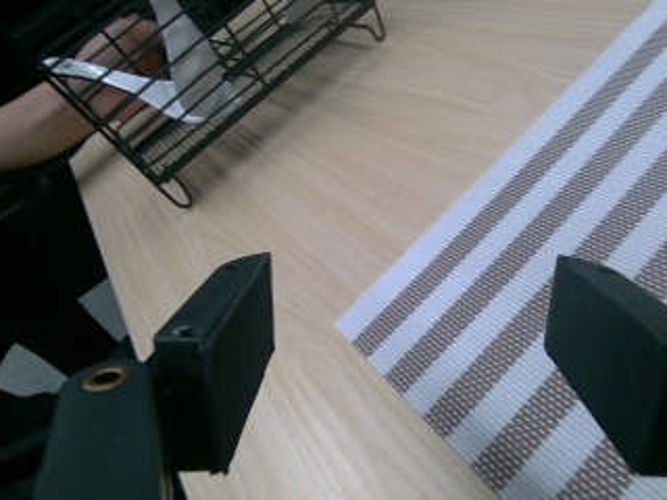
Comparing point 457,236 and point 263,303, the smaller distance from the camera belongs to point 263,303.
Relative to the camera, point 347,84 sits at a depth of 33 cm.
From the camera's viewpoint, the closer of point 603,69 and point 194,453 is point 194,453.
The camera's distance to point 534,371 comes out to 14 cm.
From the viewpoint of this photo, point 440,409 is 15 cm away.
Measured point to point, point 347,84 and point 263,303 are 27 cm apart.
The vector from point 440,409 to point 457,236 has a length of 8 cm.
Measured in 3D, the distance from point 194,453 to point 603,69 is 24 cm.
